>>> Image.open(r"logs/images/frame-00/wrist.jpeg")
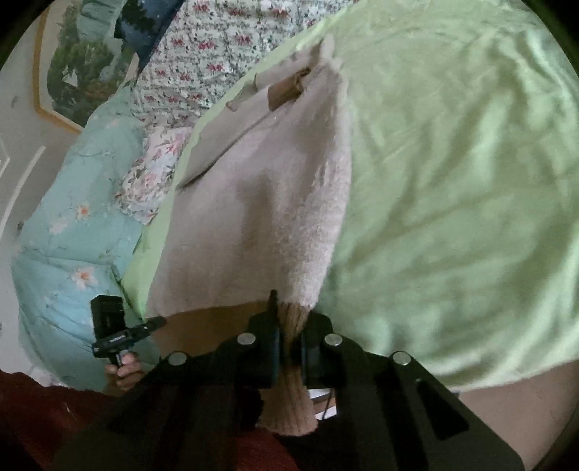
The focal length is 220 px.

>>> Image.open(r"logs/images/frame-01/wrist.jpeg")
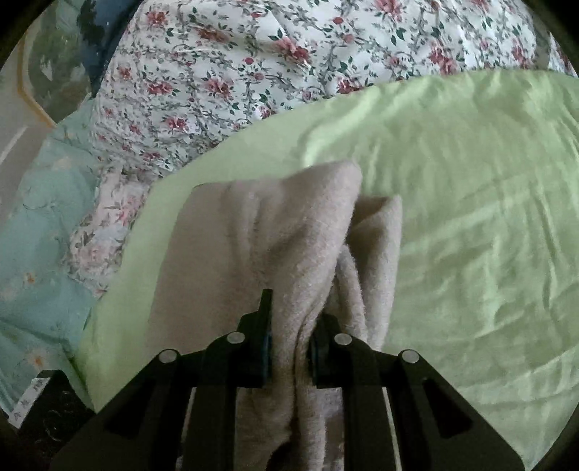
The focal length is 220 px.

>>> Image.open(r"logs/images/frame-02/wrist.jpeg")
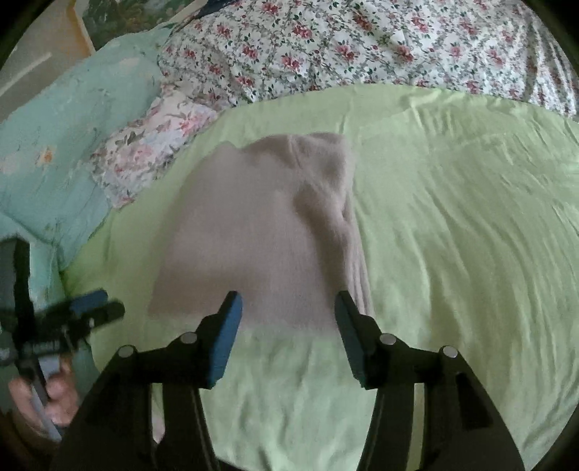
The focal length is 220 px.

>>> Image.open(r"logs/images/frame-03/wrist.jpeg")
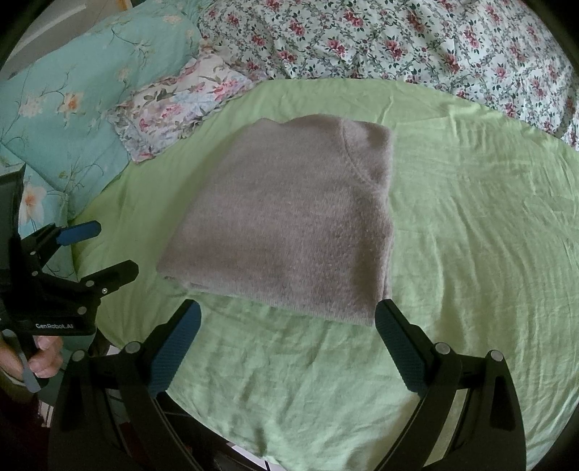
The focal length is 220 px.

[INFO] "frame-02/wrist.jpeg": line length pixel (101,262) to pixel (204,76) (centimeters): 64.1
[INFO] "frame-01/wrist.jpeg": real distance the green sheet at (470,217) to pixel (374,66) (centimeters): 24.9
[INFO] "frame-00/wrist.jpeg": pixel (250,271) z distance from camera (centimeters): 19.8
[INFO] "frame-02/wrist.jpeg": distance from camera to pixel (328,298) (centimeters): 17.1
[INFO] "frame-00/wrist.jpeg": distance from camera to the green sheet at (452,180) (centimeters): 8.2
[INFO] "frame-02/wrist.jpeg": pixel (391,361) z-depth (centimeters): 6.3
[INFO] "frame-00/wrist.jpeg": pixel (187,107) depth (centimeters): 72.8
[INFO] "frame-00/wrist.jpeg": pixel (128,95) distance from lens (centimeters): 73.8
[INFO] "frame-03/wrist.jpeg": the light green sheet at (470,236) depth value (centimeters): 20.5
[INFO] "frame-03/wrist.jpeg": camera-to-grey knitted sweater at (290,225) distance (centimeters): 20.4
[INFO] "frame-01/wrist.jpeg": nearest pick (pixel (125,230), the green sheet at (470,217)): green sheet at (470,217)
